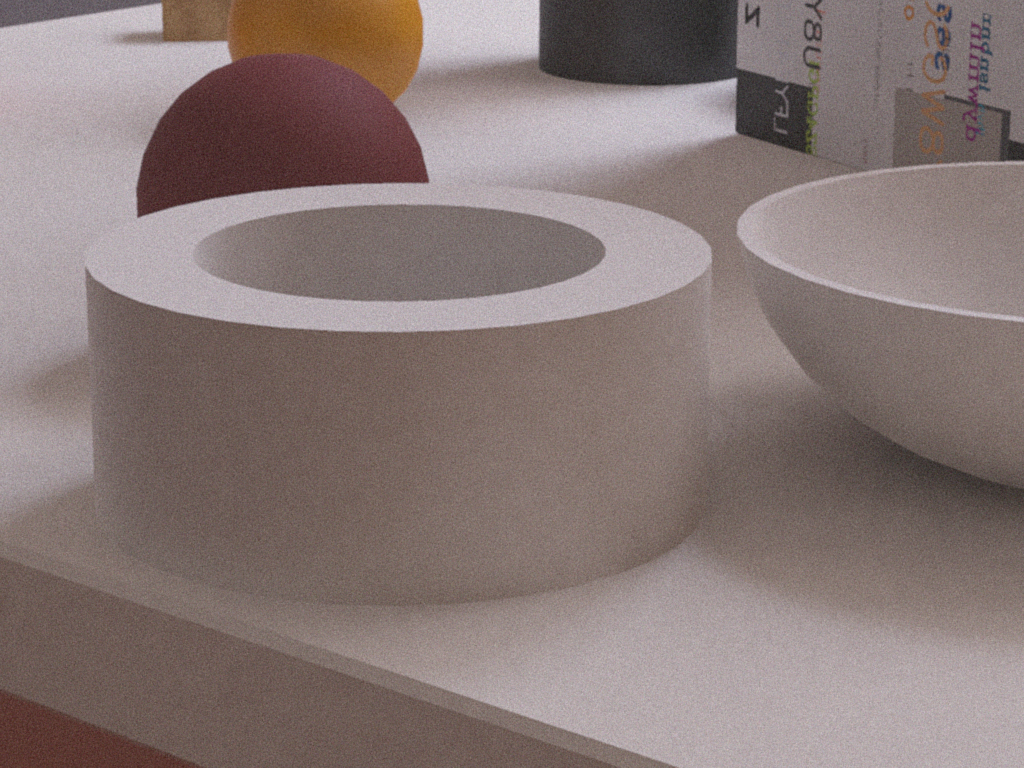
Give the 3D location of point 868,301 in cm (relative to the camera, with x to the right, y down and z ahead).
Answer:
(6.4, -1.5, 48.9)

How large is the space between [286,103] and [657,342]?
14.4 centimetres

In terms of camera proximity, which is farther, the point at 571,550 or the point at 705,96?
the point at 705,96

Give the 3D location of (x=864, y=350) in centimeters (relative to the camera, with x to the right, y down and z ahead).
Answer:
(6.4, -0.6, 49.6)

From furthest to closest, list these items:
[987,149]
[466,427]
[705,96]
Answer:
1. [705,96]
2. [987,149]
3. [466,427]

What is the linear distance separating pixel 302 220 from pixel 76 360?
95 mm

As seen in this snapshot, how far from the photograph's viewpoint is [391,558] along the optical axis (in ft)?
1.51

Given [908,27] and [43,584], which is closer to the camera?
[43,584]

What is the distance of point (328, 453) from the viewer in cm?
45.6

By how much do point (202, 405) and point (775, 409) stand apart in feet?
0.50

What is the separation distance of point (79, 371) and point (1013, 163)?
0.21m

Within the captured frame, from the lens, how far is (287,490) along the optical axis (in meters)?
0.46

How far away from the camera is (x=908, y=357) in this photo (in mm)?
489

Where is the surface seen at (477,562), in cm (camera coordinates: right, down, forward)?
(-0.6, 3.0, 46.3)

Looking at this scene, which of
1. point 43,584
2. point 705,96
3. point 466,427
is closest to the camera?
point 466,427

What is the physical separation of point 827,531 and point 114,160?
0.37 metres

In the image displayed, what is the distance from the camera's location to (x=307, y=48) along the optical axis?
83.5 centimetres

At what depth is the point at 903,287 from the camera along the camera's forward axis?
58.8 centimetres

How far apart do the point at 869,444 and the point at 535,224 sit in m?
0.08

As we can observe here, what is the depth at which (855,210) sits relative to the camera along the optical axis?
586mm

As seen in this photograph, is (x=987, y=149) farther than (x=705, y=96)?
No

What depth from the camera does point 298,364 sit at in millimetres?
453

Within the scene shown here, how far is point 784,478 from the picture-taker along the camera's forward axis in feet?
1.73
